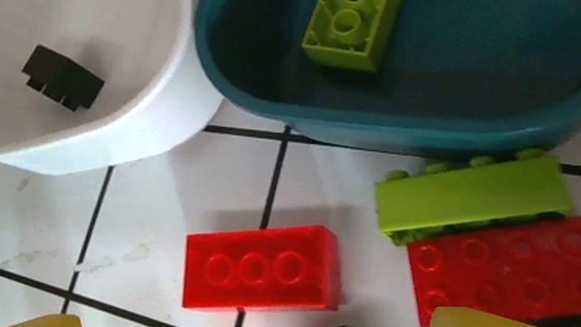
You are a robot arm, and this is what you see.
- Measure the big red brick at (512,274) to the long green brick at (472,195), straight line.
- The straight-line distance between the big red brick at (512,274) and the long green brick at (472,195) is 3.0 cm.
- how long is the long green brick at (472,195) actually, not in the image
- The physical length of the long green brick at (472,195) comes to roughly 6.3 cm.
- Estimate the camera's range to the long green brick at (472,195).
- From the lens, the long green brick at (472,195) is about 19.9 cm away.
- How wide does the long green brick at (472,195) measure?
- The breadth of the long green brick at (472,195) is about 2.3 cm.
